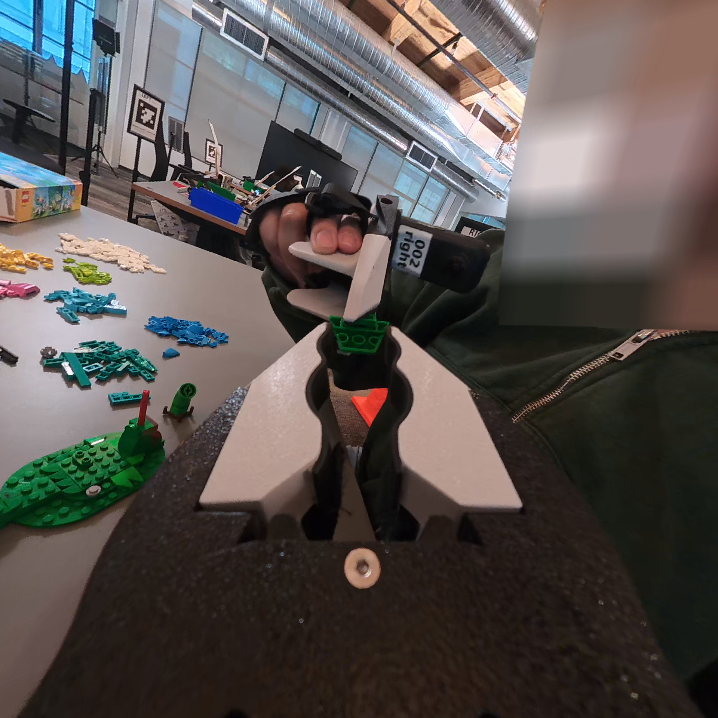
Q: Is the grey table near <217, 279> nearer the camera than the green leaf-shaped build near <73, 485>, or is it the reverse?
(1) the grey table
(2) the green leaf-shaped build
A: (2) the green leaf-shaped build
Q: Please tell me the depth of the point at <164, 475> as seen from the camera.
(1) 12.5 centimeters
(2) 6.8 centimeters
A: (2) 6.8 centimeters
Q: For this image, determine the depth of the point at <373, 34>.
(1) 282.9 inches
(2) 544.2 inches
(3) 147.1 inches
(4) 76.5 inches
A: (3) 147.1 inches
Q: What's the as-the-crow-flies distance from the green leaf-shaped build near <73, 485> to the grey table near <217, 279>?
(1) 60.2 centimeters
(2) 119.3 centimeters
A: (1) 60.2 centimeters
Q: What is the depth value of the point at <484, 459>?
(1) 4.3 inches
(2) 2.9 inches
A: (2) 2.9 inches
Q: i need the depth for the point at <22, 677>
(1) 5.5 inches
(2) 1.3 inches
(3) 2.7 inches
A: (1) 5.5 inches
